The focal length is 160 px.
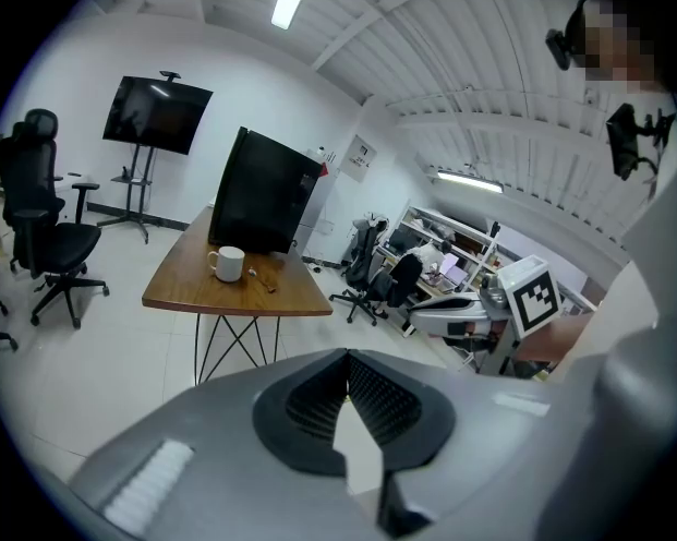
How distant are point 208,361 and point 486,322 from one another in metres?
1.250

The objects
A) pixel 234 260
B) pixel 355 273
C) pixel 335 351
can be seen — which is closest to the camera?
pixel 335 351

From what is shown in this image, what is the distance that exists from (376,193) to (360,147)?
830 mm

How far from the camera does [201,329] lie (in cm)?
91.0

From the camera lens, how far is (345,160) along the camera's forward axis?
6.895 ft

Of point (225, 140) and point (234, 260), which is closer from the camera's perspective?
point (234, 260)

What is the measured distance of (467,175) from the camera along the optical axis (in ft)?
6.458

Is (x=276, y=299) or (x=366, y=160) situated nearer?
(x=276, y=299)

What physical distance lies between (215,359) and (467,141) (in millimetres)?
3517

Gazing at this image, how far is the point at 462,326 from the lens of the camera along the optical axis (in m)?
0.168

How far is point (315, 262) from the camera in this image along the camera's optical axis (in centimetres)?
278.9

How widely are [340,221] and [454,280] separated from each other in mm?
1908

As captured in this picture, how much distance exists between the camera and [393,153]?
240.3cm

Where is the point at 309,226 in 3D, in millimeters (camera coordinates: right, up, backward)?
(-384, 576, -2096)

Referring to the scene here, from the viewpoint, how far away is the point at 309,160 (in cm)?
62.4

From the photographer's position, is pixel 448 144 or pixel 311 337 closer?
pixel 311 337

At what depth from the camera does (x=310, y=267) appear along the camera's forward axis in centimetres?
264.2

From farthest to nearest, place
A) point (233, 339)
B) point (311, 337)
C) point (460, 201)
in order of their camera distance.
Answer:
point (460, 201) → point (311, 337) → point (233, 339)

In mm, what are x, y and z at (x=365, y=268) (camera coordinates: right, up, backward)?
(291, 18, -1740)

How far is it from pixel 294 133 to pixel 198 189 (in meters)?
1.389

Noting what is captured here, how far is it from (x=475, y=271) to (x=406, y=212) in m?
1.869

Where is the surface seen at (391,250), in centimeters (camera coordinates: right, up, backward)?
(116.0, 44.1, -346.4)

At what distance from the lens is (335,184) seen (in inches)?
88.17
